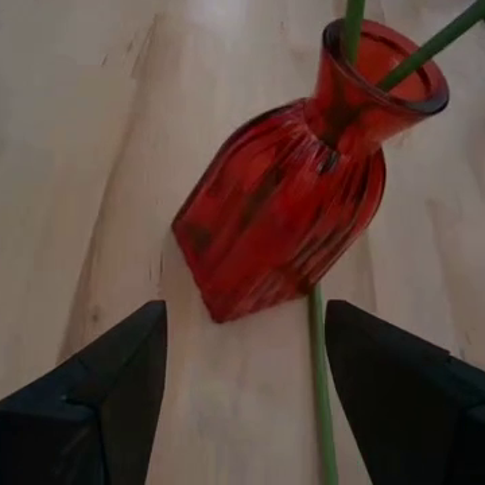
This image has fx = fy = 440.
For alignment with the red vase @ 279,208, how should the TCP move across and up or down in its own frame, in centimetres? Return JSON. Use signs: + is right and down. -> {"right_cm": 1.2, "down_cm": -2.0}
From the jaws, how far left or right is the green flower stem @ 315,297, in centimetres? Return JSON. Count right as positive. -> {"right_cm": 3.9}
Teleop check — nudging the hand 5.2 cm forward, would it still be short of the green flower stem @ 315,297? Return JSON. -> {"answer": true}
